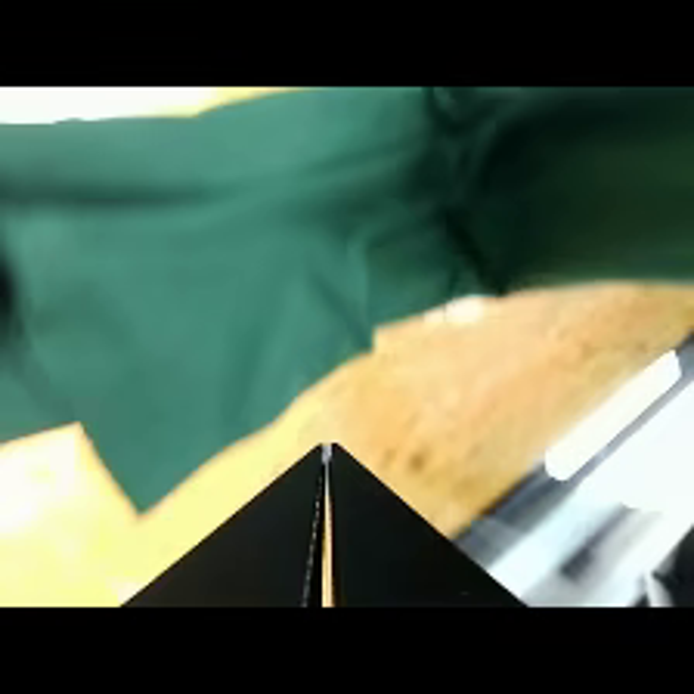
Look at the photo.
[INFO] point (91, 426) distance from lens: 365 mm
[INFO] point (525, 153) range from camera: 496 mm
[INFO] depth to point (435, 221): 483 mm
[INFO] real distance point (525, 153) to point (639, 441): 300 mm
